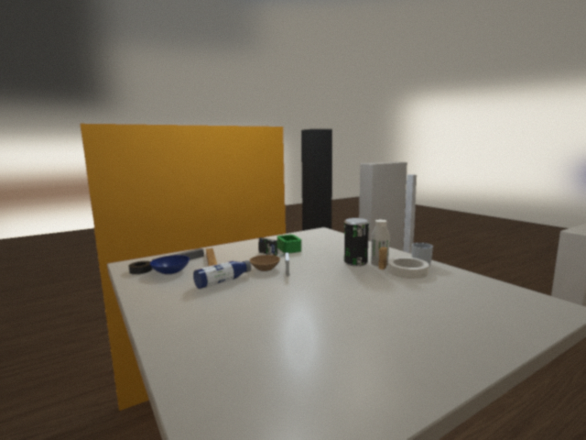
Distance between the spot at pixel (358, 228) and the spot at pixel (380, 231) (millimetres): 61 millimeters
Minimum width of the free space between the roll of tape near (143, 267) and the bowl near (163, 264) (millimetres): 9 millimeters
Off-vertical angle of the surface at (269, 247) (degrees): 0 degrees
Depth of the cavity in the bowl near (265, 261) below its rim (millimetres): 20 millimeters
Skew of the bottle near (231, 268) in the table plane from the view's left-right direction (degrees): 40 degrees
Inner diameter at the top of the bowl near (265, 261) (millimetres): 78 millimeters
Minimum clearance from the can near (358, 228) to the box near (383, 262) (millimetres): 40 millimeters
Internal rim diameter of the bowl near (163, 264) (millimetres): 97 millimeters
